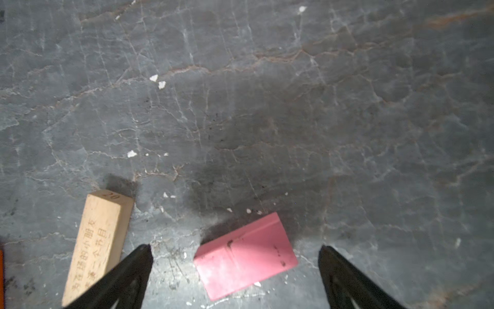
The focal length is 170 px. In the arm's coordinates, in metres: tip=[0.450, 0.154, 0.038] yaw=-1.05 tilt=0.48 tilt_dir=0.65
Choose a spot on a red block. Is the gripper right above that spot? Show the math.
Red block: at (249, 254)
Going straight down, the gripper lands at: (240, 243)
Gap right in the picture ≈ 0.006 m
Gap up in the picture ≈ -0.006 m
Picture right, in the arm's axes = (cos(yaw), sin(yaw)) = (cos(-1.05), sin(-1.05)) = (0.498, -0.867)
Picture up, in the arm's axes = (-sin(yaw), cos(yaw)) = (0.867, 0.498)
Move = gap right · picture right + gap up · picture up = 0.006 · (0.498, -0.867) + (-0.006) · (0.867, 0.498) = (-0.002, -0.008) m
New position = tip + move = (0.450, 0.154) + (-0.002, -0.008) = (0.448, 0.146) m
Length of the move = √((-0.002)² + (-0.008)²) = 0.008 m
Lined up (within 0.02 m)? 0.008 < 0.02, so yes
